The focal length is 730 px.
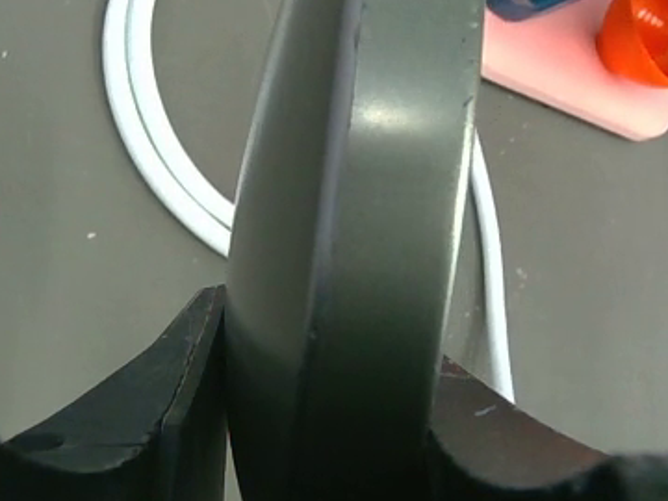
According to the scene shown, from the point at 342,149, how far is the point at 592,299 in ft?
2.13

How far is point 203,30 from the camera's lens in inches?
17.93

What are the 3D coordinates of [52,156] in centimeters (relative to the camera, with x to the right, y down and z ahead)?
(-15.0, -5.0, 37.6)

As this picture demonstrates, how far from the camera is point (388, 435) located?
81 mm

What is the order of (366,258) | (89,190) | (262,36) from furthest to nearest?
(262,36), (89,190), (366,258)

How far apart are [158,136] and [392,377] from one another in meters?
0.35

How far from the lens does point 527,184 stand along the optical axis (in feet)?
2.13

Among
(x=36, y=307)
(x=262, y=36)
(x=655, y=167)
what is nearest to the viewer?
(x=36, y=307)

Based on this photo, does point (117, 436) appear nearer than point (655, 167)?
Yes

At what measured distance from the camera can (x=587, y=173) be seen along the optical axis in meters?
0.72

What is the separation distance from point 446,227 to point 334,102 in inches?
0.70

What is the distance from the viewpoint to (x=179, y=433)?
0.08 meters

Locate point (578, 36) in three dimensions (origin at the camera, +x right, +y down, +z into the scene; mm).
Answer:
(237, -209, 707)

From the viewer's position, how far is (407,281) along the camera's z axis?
0.08 metres

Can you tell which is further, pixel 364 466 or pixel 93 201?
pixel 93 201

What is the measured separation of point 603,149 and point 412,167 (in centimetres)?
73.0

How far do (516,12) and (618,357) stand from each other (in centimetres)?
32.7

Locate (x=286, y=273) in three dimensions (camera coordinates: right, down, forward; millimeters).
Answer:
(-6, 3, 89)

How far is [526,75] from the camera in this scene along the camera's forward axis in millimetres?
639

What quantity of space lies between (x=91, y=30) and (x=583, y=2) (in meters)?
0.52

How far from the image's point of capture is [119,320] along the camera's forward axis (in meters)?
0.38

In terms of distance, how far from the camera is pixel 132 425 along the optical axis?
0.08 meters
